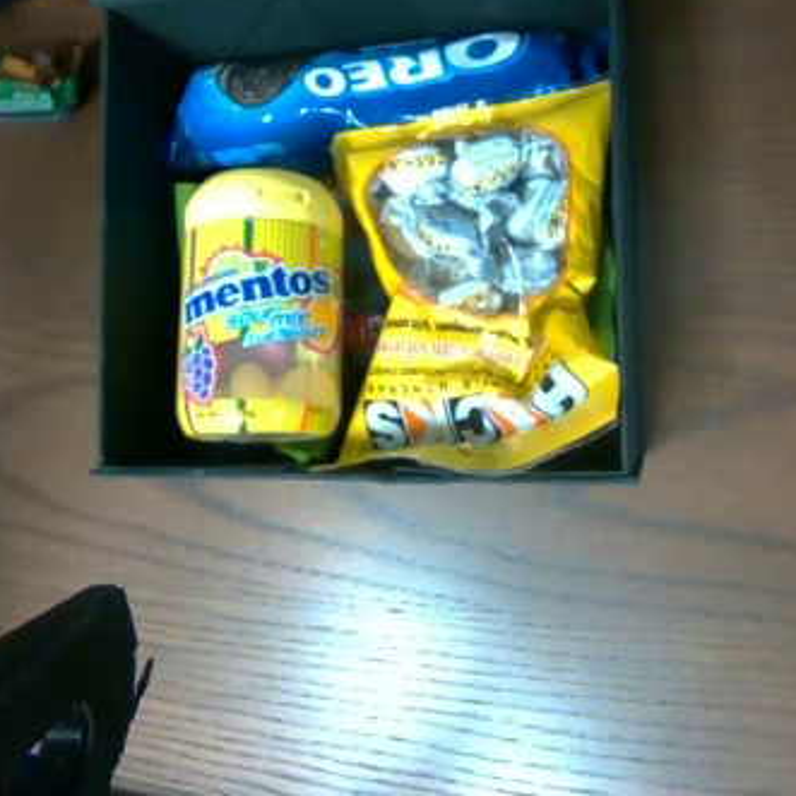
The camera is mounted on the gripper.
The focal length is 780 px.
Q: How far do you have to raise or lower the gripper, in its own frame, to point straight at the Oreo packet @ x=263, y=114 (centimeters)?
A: up: 3.0 centimetres
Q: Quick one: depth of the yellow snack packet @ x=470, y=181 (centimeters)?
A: 28.0 centimetres
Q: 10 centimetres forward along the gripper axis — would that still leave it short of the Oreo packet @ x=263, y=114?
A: yes
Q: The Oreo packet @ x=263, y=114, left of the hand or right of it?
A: left
